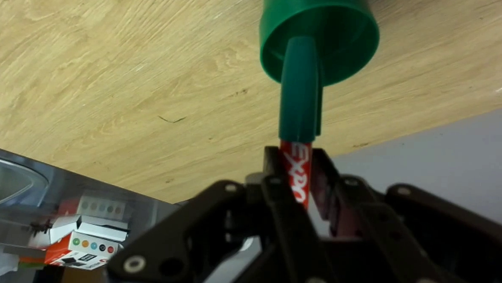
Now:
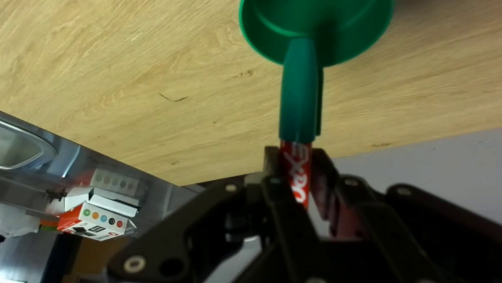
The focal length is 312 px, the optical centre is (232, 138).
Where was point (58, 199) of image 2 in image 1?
[44, 232]
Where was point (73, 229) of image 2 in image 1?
[62, 261]
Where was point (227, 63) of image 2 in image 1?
[224, 85]
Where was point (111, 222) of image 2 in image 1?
[102, 248]
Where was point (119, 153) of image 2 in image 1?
[113, 177]
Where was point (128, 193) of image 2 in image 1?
[116, 218]
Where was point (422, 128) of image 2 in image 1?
[394, 127]
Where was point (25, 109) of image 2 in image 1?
[20, 143]
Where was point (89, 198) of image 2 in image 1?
[77, 226]
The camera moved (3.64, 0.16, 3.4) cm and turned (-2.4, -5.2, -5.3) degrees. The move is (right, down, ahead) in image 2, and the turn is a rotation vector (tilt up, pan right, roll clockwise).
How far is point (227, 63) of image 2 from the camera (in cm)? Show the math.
Same point in image 1: (224, 85)
Lens distortion: small
Without the rotation = (224, 85) rotated by (2.4, 5.2, 5.3) degrees = (258, 72)
Shift in x = 258 − 227 = 31 px
Pixels from centre = 258 − 232 = 26 px
Depth = (focal length × move right − pixels from centre × move ahead) ÷ shift = (312 × 3.64 − 26 × 3.4) ÷ 31 = (1135.68 − 88.4) ÷ 31 = 1047.28 ÷ 31 = 33.8 cm
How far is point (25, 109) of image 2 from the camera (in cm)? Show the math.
Same point in image 1: (20, 143)
Lens distortion: small
Without the rotation = (20, 143) rotated by (2.4, 5.2, 5.3) degrees = (60, 113)
Shift in x = 60 − 25 = 35 px
Pixels from centre = 60 − 232 = -172 px
Depth = (focal length × move right − pixels from centre × move ahead) ÷ shift = (312 × 3.64 − (-172) × 3.4) ÷ 35 = (1135.68 − (-584.8)) ÷ 35 = 1720.48 ÷ 35 = 49.2 cm
